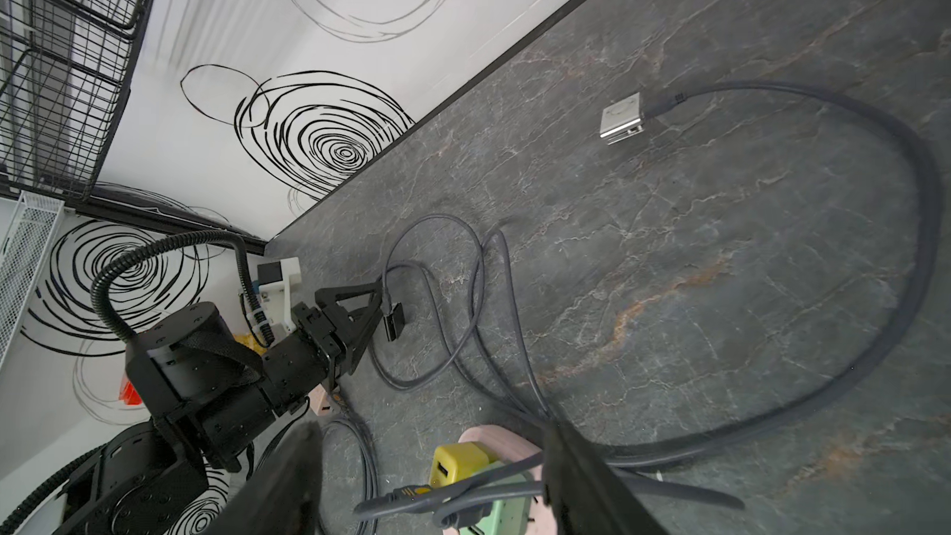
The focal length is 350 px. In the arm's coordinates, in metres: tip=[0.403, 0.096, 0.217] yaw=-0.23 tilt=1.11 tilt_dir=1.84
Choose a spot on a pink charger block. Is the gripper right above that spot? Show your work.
Pink charger block: pixel (508, 446)
Going straight down, the gripper lands at: (656, 429)
Offset right in the picture ≈ -0.096 m
Offset up in the picture ≈ -0.013 m
Picture right, in the arm's axes = (cos(yaw), sin(yaw)) = (cos(-0.23), sin(-0.23)) = (0.974, -0.228)
Picture up, in the arm's axes = (-sin(yaw), cos(yaw)) = (0.228, 0.974)
Move = offset right · picture right + offset up · picture up = -0.096 · (0.974, -0.228) + (-0.013) · (0.228, 0.974) = (-0.096, 0.009) m
Target = tip + move = (0.403, 0.096) + (-0.096, 0.009) = (0.307, 0.105) m
Length of the move = √((-0.096)² + 0.009²) = 0.096 m
Lined up (within 0.02 m)? 0.096 ≥ 0.02, so no
